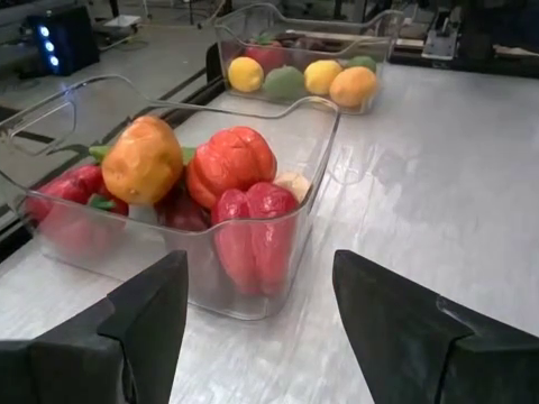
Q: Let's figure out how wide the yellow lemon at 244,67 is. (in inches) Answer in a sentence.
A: The yellow lemon at 244,67 measures 2.2 inches across.
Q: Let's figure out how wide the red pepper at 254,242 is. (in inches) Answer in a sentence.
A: The red pepper at 254,242 measures 2.1 inches across.
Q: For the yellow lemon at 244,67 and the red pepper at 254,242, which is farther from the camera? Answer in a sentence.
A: Depth comparison of the yellow lemon at 244,67 and the red pepper at 254,242: the farther is the yellow lemon.
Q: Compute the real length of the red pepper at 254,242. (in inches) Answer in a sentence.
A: From one end to the other, the red pepper at 254,242 is roughly 3.2 inches.
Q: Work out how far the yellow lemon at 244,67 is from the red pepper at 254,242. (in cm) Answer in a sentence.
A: The distance separating the yellow lemon at 244,67 and the red pepper at 254,242 is roughly 39.8 centimeters.
